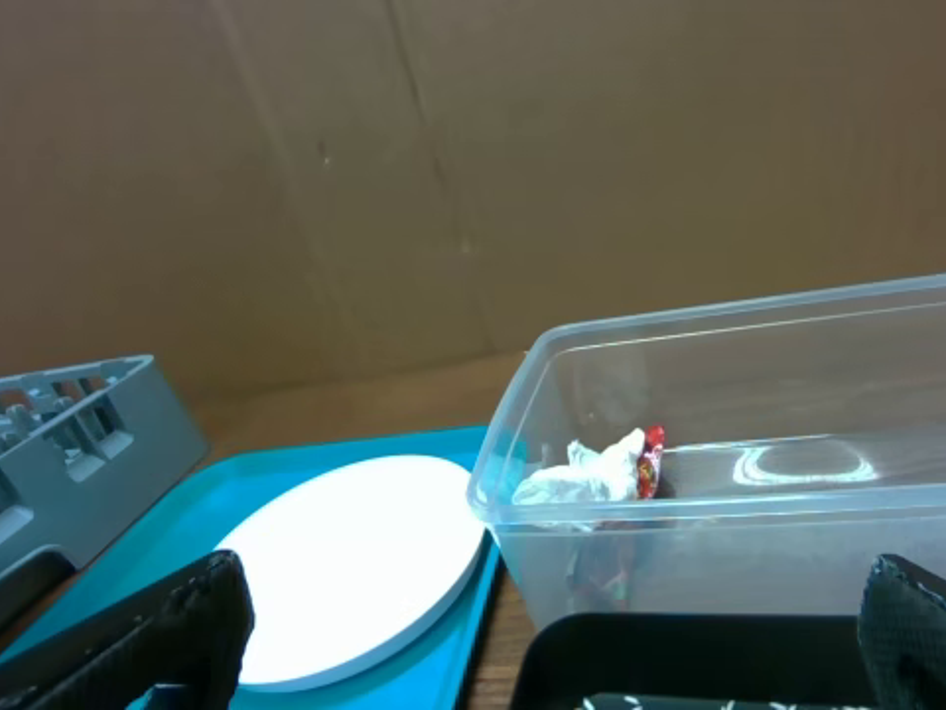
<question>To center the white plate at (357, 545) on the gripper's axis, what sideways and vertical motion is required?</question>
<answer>12.8 centimetres to the left / 21.6 centimetres down</answer>
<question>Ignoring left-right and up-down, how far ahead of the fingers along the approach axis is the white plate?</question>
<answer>25.3 centimetres</answer>
